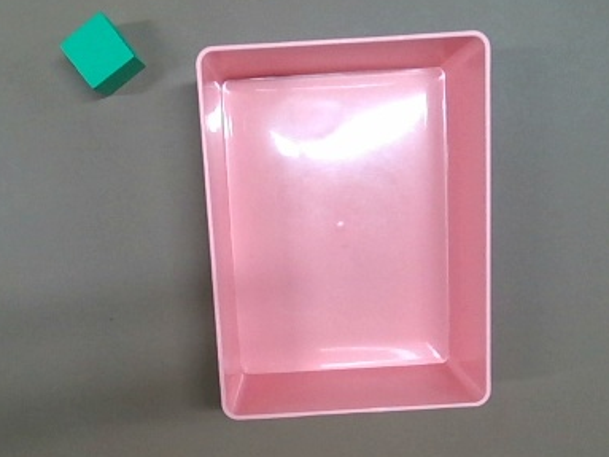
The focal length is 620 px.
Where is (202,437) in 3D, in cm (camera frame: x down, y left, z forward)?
(22.5, 11.0, 64.2)

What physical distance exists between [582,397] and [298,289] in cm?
32.6

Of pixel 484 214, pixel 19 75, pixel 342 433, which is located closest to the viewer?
pixel 484 214

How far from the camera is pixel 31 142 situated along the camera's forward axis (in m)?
0.61

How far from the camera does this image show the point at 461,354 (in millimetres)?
608

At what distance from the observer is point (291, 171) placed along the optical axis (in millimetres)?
622

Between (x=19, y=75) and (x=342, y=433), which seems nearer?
(x=19, y=75)

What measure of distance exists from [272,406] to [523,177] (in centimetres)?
33.6

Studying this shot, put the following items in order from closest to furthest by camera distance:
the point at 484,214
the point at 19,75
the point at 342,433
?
1. the point at 484,214
2. the point at 19,75
3. the point at 342,433

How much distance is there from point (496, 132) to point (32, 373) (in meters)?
0.54

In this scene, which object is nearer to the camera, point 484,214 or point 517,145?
point 484,214

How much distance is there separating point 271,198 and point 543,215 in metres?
0.28

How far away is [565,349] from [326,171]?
0.31 meters

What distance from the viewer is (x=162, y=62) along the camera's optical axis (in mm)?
609

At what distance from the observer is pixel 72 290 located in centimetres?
62.4

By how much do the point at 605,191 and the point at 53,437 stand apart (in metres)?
0.63

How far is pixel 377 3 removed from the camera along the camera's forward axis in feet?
2.00

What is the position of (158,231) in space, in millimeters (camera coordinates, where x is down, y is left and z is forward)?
(4, 149, 622)

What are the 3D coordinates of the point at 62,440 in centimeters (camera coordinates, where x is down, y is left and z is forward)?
(22.9, 26.3, 63.7)

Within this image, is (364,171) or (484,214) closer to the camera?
(484,214)

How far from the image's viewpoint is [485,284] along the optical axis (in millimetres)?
552

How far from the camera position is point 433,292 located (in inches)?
25.06

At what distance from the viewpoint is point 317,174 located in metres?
0.62
